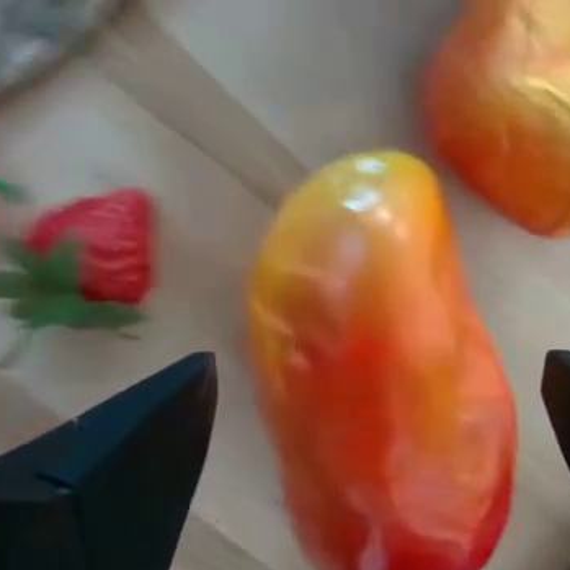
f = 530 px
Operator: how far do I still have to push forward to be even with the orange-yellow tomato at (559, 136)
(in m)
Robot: Around 0.022m forward.
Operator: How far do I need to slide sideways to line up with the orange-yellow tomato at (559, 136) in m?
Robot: Should be 0.035m to the right.
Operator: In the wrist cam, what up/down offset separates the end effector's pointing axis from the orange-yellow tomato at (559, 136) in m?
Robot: Move 0.048m up.
